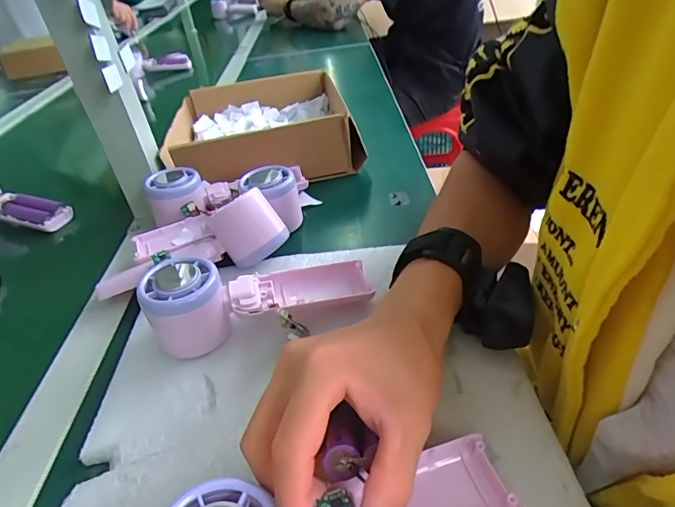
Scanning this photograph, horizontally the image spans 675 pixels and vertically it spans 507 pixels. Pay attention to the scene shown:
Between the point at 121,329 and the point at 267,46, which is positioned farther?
the point at 267,46

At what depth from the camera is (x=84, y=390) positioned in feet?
1.083

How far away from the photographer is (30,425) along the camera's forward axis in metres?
0.310

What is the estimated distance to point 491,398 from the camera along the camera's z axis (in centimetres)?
27.4

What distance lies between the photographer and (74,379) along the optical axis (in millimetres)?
337

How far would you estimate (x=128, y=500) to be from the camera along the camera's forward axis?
0.832 feet

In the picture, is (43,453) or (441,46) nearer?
(43,453)

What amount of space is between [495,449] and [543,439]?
0.029 meters

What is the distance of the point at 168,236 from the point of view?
450 millimetres

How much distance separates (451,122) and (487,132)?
3.999 ft

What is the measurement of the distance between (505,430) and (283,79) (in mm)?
558

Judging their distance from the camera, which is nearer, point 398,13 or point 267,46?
point 398,13

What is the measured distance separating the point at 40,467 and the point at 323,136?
1.299ft

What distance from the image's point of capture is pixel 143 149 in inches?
18.82

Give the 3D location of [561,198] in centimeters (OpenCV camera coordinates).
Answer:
(13.0, -3.2, 26.5)

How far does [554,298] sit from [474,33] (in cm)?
133.5

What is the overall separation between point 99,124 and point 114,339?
223 mm

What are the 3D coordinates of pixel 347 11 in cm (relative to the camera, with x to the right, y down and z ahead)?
(2.7, -63.8, 120.6)

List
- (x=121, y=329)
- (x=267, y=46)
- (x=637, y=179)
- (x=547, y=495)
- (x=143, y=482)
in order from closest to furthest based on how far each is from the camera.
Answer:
(x=637, y=179), (x=547, y=495), (x=143, y=482), (x=121, y=329), (x=267, y=46)

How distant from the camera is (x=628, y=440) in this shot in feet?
0.713

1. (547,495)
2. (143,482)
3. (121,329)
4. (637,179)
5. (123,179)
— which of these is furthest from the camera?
(123,179)

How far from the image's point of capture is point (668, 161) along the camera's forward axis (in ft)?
0.603

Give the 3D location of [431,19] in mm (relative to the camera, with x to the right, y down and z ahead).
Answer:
(260, -647, 1265)
